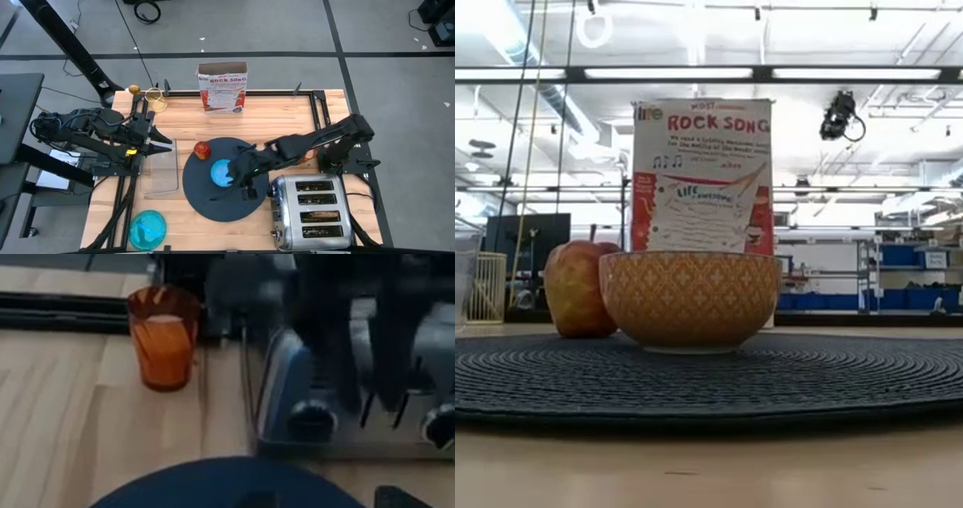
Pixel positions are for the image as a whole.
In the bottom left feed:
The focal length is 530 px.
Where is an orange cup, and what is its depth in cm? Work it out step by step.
Pixel: (162, 337)
Opposite edges: (163, 286), (163, 391)
Span in the image = 391 - 286 = 105 px
Actual span ≈ 13.8 cm
Distance from the camera = focal length · actual span / span in the image = 530 · 13.8 / 105 = 69.7 cm
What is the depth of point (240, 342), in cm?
80.3
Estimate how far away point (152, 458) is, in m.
0.607
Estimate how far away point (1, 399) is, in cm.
64.8
